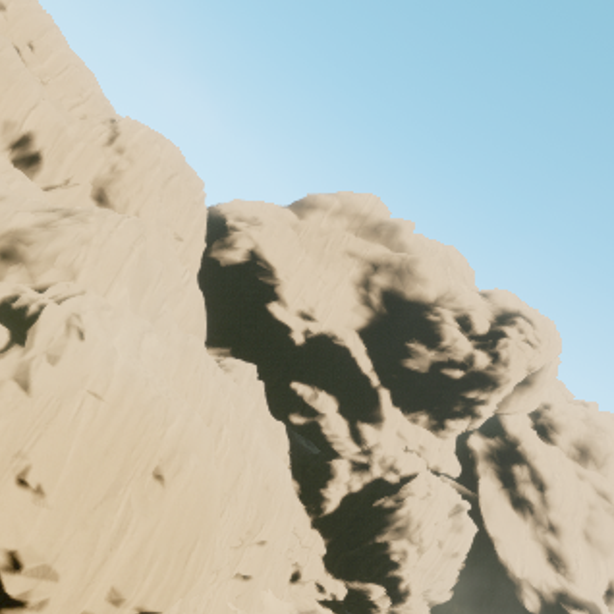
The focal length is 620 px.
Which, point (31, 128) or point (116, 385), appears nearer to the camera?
point (116, 385)

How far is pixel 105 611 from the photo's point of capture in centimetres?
1363

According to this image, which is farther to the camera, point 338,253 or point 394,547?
point 338,253

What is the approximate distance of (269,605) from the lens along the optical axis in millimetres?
44913

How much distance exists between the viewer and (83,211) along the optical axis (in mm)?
25958

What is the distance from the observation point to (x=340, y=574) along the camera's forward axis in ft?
198

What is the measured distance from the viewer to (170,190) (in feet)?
177

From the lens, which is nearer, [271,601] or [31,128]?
[31,128]

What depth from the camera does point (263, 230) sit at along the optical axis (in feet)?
220

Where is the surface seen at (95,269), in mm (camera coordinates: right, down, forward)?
(-7667, -1363, 21968)

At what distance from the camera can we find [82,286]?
2083cm

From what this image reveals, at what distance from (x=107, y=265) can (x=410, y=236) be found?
60.5m

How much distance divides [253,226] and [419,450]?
28657 mm

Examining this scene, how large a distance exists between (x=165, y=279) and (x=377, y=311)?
33856 mm

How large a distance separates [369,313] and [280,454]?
21.3m

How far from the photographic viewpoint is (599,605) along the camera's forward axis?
69311 mm

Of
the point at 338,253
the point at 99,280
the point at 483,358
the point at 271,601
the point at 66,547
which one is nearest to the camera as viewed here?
the point at 66,547

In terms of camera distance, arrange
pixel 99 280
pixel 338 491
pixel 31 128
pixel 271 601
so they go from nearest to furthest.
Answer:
pixel 99 280 < pixel 31 128 < pixel 271 601 < pixel 338 491

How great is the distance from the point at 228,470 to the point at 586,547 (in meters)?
60.4

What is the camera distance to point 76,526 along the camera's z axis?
1376 centimetres

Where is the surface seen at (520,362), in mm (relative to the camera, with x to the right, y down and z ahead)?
(21268, 6209, 68330)

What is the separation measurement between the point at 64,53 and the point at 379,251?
39.9m

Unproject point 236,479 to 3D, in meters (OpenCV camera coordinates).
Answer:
(-3.83, 9.49, 32.83)
